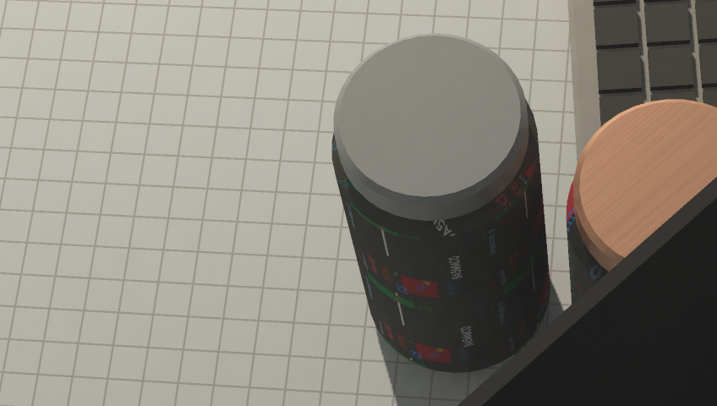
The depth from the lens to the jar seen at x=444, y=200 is 73.2 cm.
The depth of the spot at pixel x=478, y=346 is 82.9 cm.
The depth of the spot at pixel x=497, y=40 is 91.4 cm.
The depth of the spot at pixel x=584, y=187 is 74.2 cm.
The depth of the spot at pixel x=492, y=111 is 74.3 cm.
